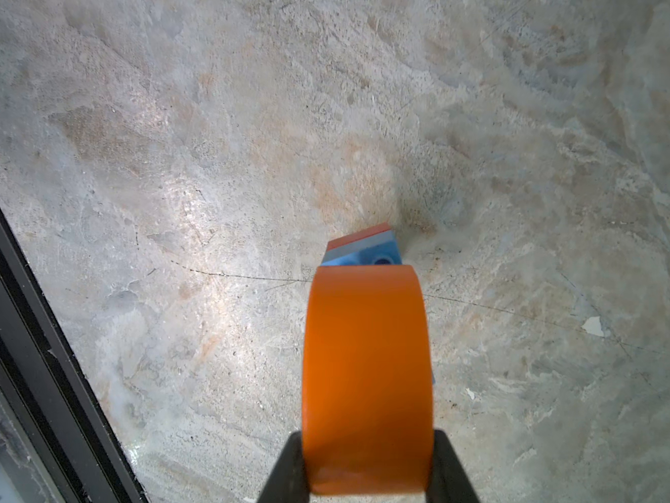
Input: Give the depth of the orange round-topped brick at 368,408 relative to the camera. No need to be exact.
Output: 8 cm
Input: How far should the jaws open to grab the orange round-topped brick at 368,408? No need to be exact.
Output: 3 cm
